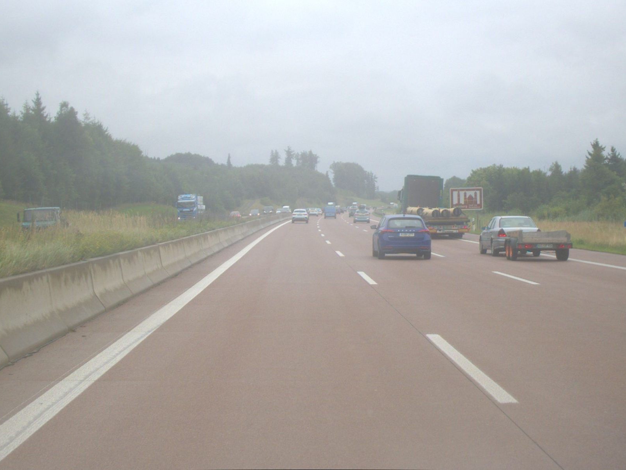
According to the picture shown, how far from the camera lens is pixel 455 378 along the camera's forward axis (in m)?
12.6

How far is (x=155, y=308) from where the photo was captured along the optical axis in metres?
21.4

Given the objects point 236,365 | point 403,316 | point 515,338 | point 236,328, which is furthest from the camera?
point 403,316

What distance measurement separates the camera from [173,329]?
695 inches

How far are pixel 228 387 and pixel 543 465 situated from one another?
4.16 metres

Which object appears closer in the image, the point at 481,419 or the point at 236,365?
the point at 481,419

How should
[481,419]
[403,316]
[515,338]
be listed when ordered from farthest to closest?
[403,316], [515,338], [481,419]

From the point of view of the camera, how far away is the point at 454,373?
41.8 ft

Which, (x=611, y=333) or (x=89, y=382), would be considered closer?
(x=89, y=382)

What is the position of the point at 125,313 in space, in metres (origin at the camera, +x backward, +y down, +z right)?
(-20.38, 1.19, -2.85)

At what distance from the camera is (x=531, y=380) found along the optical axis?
12.4 meters

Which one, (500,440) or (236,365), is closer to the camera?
(500,440)

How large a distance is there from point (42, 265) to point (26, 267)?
0.91m

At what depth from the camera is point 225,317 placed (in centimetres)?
1965

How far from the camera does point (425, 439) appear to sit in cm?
919

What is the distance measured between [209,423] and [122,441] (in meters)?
0.91

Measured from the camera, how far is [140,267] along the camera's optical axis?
24765 mm

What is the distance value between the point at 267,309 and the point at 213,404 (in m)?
10.6

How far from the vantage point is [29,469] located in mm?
8023

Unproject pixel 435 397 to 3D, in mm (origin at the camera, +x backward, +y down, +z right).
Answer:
(-11208, 1347, 1026)

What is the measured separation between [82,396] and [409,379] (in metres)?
3.11

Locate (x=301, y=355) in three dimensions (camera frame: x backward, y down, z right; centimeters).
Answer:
(-1460, 130, -13)

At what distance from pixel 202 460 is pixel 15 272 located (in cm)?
706
